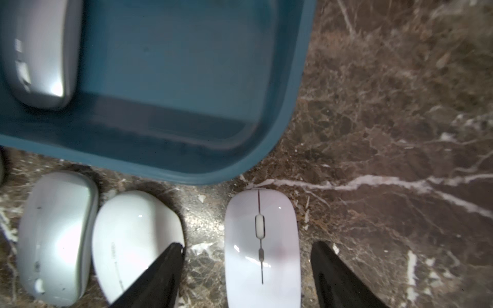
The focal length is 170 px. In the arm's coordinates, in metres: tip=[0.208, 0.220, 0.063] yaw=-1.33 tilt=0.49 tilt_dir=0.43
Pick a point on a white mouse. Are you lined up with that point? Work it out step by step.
White mouse: at (262, 265)
Going straight down, the gripper lands at: (250, 226)
Gap right in the picture ≈ 0.009 m
Gap up in the picture ≈ -0.025 m
Picture right, in the arm's axes = (cos(yaw), sin(yaw)) = (cos(-1.33), sin(-1.33)) = (0.238, -0.971)
Picture up, in the arm's axes = (-sin(yaw), cos(yaw)) = (0.971, 0.238)
Move = gap right × picture right + gap up × picture up = 0.009 × (0.238, -0.971) + (-0.025) × (0.971, 0.238) = (-0.022, -0.015) m
Goal = tip + move = (0.208, 0.220) + (-0.022, -0.015) = (0.186, 0.205) m
Distance to move = √((-0.022)² + (-0.015)²) = 0.027 m
Lined up (within 0.02 m)? 0.027 ≥ 0.02, so no
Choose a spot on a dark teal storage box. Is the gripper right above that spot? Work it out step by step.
Dark teal storage box: at (178, 111)
Going straight down, the gripper lands at: (250, 226)
Gap right in the picture ≈ -0.064 m
Gap up in the picture ≈ 0.085 m
Picture right, in the arm's axes = (cos(yaw), sin(yaw)) = (cos(-1.33), sin(-1.33)) = (0.238, -0.971)
Picture up, in the arm's axes = (-sin(yaw), cos(yaw)) = (0.971, 0.238)
Move = gap right × picture right + gap up × picture up = -0.064 × (0.238, -0.971) + 0.085 × (0.971, 0.238) = (0.067, 0.082) m
Goal = tip + move = (0.208, 0.220) + (0.067, 0.082) = (0.275, 0.302) m
Distance to move = √(0.067² + 0.082²) = 0.106 m
Lined up (within 0.02 m)? 0.106 ≥ 0.02, so no
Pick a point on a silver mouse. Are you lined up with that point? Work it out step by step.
Silver mouse: at (41, 26)
Going straight down, the gripper lands at: (250, 226)
Gap right in the picture ≈ -0.160 m
Gap up in the picture ≈ 0.141 m
Picture right, in the arm's axes = (cos(yaw), sin(yaw)) = (cos(-1.33), sin(-1.33)) = (0.238, -0.971)
Picture up, in the arm's axes = (-sin(yaw), cos(yaw)) = (0.971, 0.238)
Move = gap right × picture right + gap up × picture up = -0.160 × (0.238, -0.971) + 0.141 × (0.971, 0.238) = (0.099, 0.189) m
Goal = tip + move = (0.208, 0.220) + (0.099, 0.189) = (0.307, 0.409) m
Distance to move = √(0.099² + 0.189²) = 0.213 m
Lined up (within 0.02 m)? 0.213 ≥ 0.02, so no
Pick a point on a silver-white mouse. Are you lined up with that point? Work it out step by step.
Silver-white mouse: at (60, 208)
Going straight down, the gripper lands at: (250, 226)
Gap right in the picture ≈ -0.158 m
Gap up in the picture ≈ 0.008 m
Picture right, in the arm's axes = (cos(yaw), sin(yaw)) = (cos(-1.33), sin(-1.33)) = (0.238, -0.971)
Picture up, in the arm's axes = (-sin(yaw), cos(yaw)) = (0.971, 0.238)
Move = gap right × picture right + gap up × picture up = -0.158 × (0.238, -0.971) + 0.008 × (0.971, 0.238) = (-0.030, 0.155) m
Goal = tip + move = (0.208, 0.220) + (-0.030, 0.155) = (0.178, 0.375) m
Distance to move = √((-0.030)² + 0.155²) = 0.158 m
Lined up (within 0.02 m)? 0.158 ≥ 0.02, so no
